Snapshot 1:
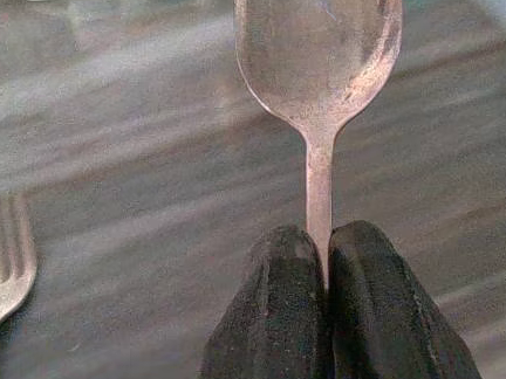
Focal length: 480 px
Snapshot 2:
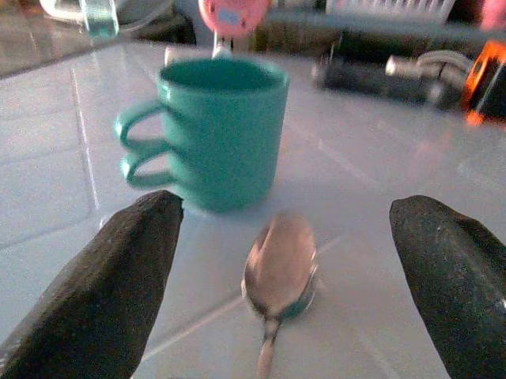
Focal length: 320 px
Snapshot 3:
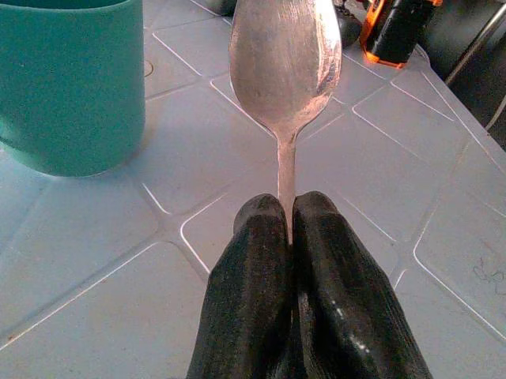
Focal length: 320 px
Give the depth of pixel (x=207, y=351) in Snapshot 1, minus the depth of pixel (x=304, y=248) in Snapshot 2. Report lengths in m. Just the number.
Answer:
-0.109
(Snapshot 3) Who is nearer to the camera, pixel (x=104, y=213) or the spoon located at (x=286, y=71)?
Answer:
spoon located at (x=286, y=71)
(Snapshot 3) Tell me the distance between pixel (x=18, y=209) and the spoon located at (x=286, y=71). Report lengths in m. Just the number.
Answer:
0.142
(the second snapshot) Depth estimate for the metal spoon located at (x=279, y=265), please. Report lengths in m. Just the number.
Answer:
0.171
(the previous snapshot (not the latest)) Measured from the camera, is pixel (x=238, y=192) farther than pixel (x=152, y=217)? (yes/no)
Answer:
yes
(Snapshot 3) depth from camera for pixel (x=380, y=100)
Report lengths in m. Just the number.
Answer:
0.341
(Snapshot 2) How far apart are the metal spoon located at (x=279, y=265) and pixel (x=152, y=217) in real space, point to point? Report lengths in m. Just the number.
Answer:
0.106
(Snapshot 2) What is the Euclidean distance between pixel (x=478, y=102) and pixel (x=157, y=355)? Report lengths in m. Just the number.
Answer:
0.473
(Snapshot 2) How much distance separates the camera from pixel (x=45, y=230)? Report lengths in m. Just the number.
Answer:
0.201
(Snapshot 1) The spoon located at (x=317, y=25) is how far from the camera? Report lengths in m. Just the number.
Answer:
0.115
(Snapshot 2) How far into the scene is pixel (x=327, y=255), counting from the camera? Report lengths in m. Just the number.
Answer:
0.202
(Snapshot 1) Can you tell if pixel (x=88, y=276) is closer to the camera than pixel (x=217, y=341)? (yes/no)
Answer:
no
